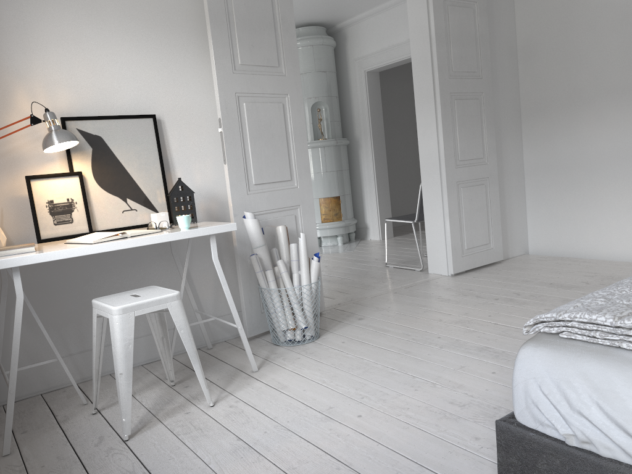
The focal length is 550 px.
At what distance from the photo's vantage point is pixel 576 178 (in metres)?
4.71

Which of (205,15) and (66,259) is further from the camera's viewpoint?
(205,15)

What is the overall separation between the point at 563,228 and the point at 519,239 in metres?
0.40

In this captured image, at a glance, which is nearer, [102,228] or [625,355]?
[625,355]

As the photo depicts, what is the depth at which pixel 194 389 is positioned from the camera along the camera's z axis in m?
2.66

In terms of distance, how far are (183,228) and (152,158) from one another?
66cm

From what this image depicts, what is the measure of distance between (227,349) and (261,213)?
33.0 inches

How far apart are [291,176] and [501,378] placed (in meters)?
1.81

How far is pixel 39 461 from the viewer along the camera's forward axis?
2.10 meters

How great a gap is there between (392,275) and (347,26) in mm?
3683

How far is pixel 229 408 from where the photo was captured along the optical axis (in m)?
2.40

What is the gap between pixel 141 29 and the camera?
3.04 meters

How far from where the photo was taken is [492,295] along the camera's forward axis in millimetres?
3805

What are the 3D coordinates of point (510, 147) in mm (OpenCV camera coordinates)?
(1773, -795, 4983)

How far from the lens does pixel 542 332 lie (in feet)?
4.58

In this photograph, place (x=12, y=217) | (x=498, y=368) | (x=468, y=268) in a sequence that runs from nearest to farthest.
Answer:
(x=498, y=368)
(x=12, y=217)
(x=468, y=268)

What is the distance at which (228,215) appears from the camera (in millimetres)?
3390

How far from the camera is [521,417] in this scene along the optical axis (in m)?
1.35

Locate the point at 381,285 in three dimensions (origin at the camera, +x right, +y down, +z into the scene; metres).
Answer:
(0.54, 0.41, 4.48)

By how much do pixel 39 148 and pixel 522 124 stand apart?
4.06 m

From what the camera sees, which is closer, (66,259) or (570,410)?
(570,410)

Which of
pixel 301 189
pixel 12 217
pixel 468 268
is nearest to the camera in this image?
pixel 12 217

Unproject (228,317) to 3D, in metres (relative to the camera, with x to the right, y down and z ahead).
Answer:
(-0.55, 0.52, 3.42)
